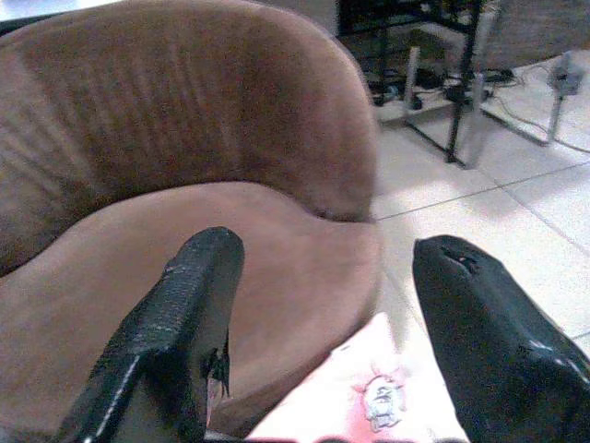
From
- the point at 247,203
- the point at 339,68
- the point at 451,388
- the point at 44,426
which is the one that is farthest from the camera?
the point at 247,203

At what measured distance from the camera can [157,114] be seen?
77.8 cm

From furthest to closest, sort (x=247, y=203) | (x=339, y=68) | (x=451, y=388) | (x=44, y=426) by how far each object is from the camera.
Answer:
(x=247, y=203)
(x=339, y=68)
(x=44, y=426)
(x=451, y=388)

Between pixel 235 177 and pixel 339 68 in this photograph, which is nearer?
pixel 339 68

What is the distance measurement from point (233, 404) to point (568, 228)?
3.776 feet

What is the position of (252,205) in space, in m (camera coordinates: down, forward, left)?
(-0.034, 0.782, 0.095)

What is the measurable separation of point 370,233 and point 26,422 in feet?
1.996

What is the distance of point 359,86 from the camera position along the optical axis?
0.636 m

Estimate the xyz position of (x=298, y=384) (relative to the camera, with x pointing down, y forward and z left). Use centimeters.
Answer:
(24.1, 55.7, 0.0)

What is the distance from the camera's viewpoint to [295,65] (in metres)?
0.671

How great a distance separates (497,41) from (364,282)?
3.100 feet

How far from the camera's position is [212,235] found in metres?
0.094

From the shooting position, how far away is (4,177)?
68.7cm

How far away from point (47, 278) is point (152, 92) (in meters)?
0.405

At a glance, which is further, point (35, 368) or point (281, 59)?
point (281, 59)

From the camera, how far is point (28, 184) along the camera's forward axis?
0.721 m

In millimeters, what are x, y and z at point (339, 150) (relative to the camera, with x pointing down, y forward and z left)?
(-120, 641, -71)

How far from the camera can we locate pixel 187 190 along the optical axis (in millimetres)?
853

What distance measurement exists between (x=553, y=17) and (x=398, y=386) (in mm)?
1165

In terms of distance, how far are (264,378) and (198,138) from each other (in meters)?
0.514

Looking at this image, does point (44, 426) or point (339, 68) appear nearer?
point (44, 426)

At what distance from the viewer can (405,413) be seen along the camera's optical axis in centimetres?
56.7

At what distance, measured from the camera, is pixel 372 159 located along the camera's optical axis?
63.9cm
